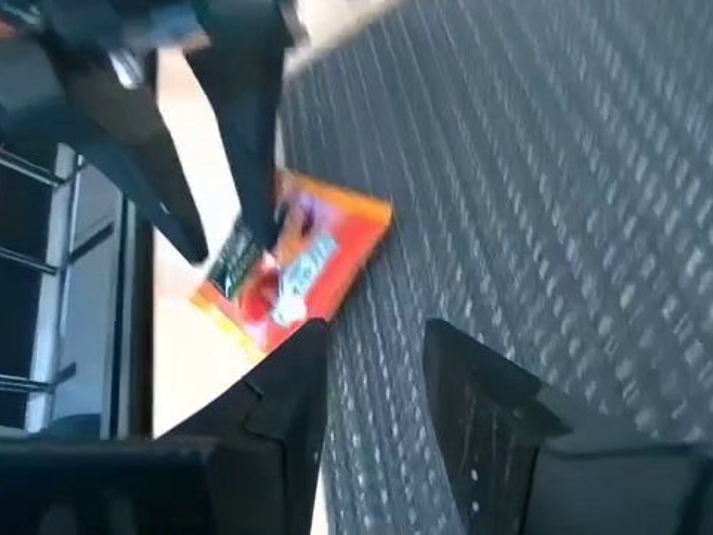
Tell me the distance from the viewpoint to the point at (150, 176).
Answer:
Around 7.2 inches
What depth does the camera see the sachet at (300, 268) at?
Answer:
Around 6.6 inches
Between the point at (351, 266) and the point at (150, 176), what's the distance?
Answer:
Around 3.5 inches
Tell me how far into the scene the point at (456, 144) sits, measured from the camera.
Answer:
Around 6.1 inches
